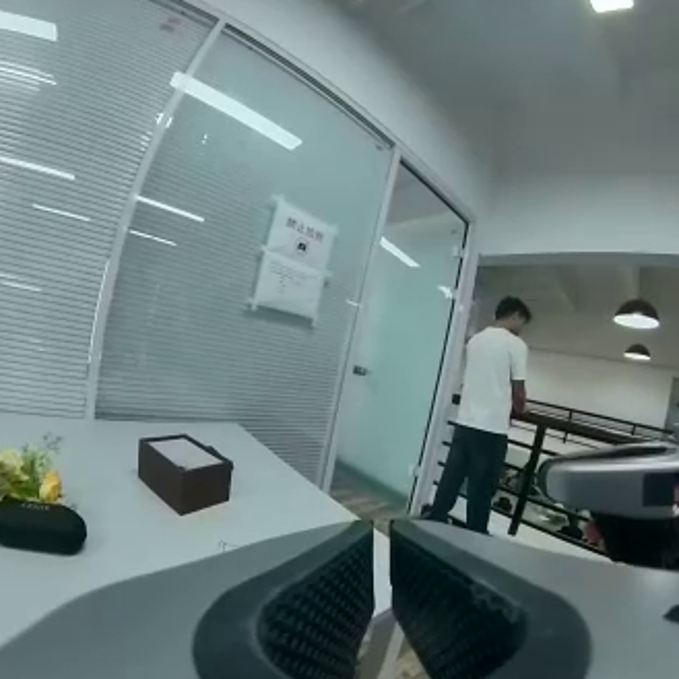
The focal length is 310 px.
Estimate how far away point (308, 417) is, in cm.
153.0
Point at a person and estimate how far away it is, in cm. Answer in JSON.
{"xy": [490, 405], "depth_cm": 193.0}
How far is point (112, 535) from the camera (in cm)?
39.3
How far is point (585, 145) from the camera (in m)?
2.005
